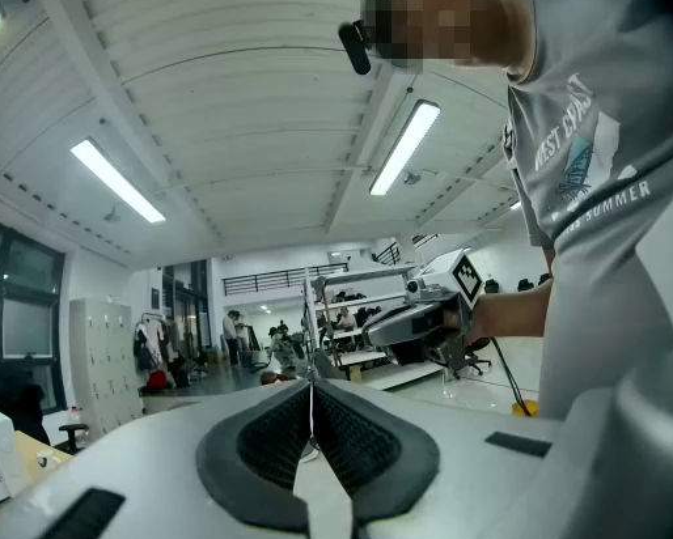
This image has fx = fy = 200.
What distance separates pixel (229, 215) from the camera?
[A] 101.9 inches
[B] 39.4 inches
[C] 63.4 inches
A
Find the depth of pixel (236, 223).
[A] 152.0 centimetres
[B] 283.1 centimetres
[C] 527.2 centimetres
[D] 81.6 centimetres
B
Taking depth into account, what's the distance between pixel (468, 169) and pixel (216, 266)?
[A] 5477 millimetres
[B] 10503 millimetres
A
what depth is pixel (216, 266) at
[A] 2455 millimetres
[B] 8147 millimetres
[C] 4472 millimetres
C
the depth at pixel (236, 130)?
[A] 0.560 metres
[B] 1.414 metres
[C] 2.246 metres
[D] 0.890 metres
B
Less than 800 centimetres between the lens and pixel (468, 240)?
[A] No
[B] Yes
B
